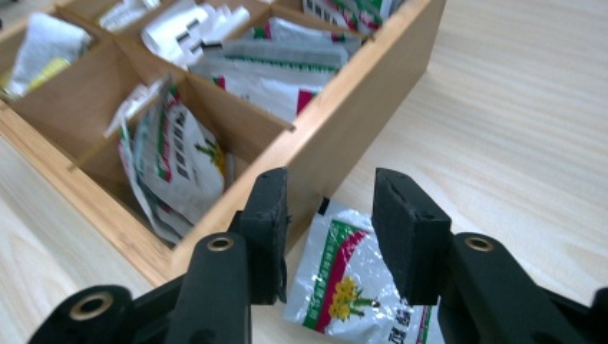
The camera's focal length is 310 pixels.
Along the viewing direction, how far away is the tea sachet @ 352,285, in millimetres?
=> approximately 162 mm
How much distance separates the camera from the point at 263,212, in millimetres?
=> approximately 72 mm
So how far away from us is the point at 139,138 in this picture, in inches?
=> approximately 4.9 in
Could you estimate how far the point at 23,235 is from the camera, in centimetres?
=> approximately 20.8 cm
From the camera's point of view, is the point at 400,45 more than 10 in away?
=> no
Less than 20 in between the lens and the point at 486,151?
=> yes
